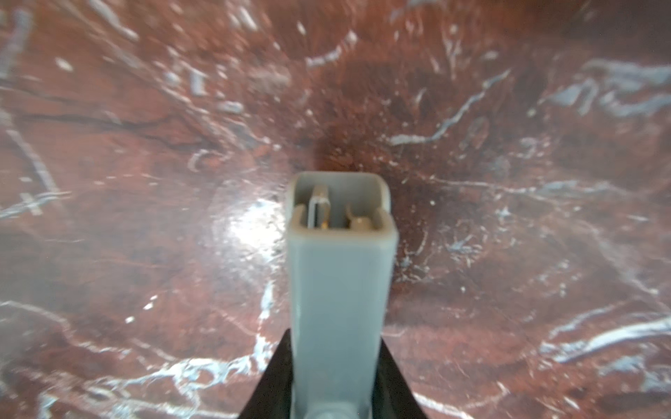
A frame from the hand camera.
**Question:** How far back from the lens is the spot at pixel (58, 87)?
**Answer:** 8 centimeters from the camera.

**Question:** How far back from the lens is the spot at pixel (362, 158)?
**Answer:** 8 centimeters from the camera.

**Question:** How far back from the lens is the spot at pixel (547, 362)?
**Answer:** 10 centimeters from the camera.

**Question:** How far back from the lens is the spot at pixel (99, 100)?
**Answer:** 8 centimeters from the camera.

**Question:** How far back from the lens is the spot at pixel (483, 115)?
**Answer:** 7 centimeters from the camera.

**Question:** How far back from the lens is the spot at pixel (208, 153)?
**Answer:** 8 centimeters from the camera.

